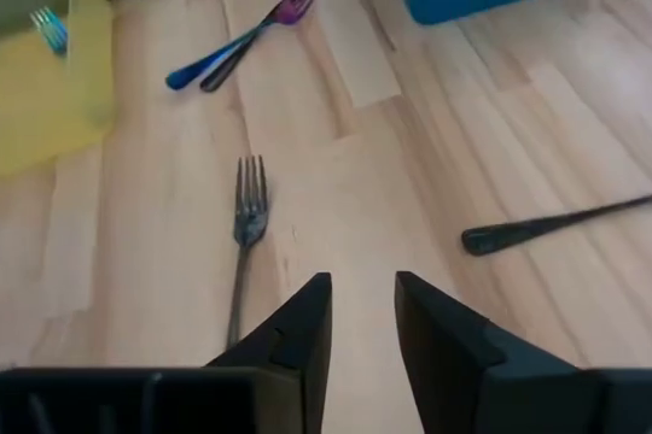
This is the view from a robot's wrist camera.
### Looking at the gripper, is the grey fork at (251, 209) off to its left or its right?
left

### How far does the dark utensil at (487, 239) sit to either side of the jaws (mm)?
89 right

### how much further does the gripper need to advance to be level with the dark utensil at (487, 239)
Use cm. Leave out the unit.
13.4

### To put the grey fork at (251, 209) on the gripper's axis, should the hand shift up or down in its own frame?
down

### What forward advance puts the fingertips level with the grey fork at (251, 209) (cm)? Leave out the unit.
18.3

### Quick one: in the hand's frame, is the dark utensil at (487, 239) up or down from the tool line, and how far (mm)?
43 down

